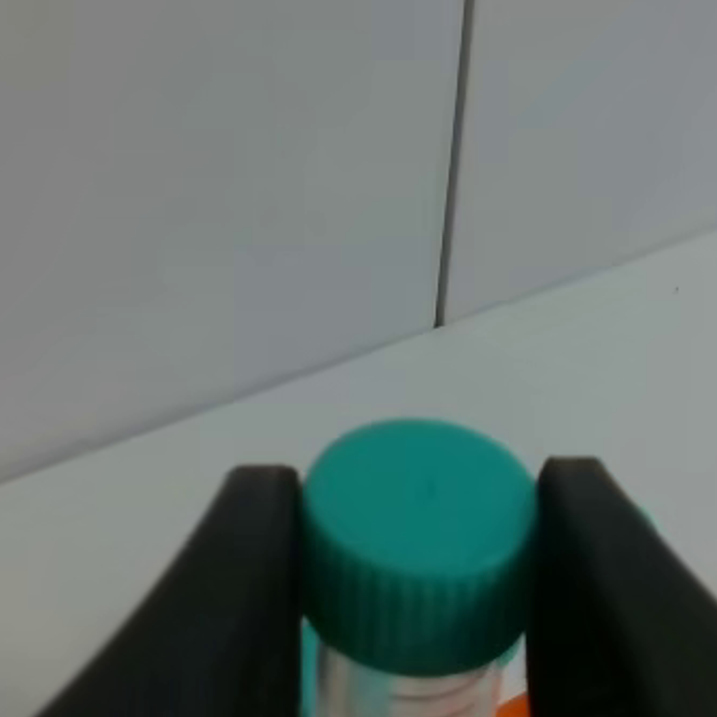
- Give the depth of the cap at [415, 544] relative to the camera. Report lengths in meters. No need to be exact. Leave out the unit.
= 0.11
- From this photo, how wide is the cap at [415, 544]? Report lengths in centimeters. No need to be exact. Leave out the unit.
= 2
